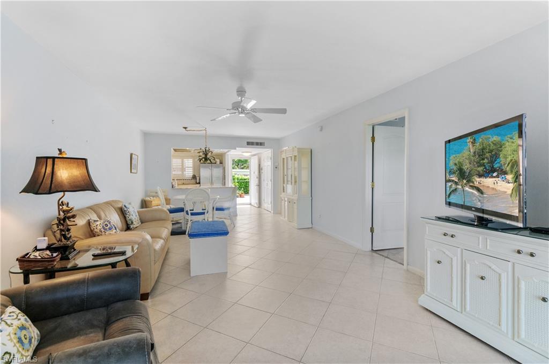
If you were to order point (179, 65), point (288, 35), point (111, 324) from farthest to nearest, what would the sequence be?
point (179, 65) > point (288, 35) > point (111, 324)

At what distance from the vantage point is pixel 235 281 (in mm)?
2998

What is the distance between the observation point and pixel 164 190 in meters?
6.97

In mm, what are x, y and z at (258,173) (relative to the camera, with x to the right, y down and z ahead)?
(-650, -331, 9953)

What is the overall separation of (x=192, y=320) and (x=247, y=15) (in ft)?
8.52

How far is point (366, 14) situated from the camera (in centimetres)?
185

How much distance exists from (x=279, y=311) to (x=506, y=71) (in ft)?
10.1

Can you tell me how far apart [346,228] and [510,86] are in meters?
3.12

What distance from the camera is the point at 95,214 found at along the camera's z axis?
3039 mm

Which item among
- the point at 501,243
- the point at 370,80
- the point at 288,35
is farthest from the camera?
the point at 370,80

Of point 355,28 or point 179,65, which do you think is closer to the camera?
point 355,28

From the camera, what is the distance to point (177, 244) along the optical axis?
4.63 metres

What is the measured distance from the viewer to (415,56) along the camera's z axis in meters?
2.53

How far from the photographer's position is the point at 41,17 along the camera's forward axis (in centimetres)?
189

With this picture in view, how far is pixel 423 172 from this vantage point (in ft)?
10.1

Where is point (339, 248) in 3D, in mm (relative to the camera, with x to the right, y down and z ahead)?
(1149, 1182, 4305)

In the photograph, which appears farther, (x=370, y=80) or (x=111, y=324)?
(x=370, y=80)

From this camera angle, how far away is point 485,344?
72.9 inches

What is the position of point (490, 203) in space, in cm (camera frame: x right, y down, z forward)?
(169, 17, 190)

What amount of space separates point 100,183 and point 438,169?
472 centimetres

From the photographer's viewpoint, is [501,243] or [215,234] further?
[215,234]

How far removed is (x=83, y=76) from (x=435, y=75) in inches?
169

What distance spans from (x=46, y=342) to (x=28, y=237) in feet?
4.58
